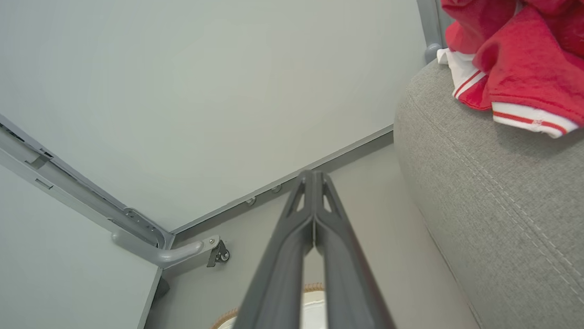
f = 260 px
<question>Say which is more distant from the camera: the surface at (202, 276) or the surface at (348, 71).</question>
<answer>The surface at (202, 276).</answer>
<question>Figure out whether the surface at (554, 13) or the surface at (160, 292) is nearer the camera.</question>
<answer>The surface at (554, 13).</answer>
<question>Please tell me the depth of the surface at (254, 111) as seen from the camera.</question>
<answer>Approx. 64.9 cm.</answer>
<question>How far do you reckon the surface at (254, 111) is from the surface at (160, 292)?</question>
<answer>Approx. 63.7 cm.</answer>
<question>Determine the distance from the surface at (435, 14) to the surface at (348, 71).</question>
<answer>Approx. 22.0 cm.</answer>
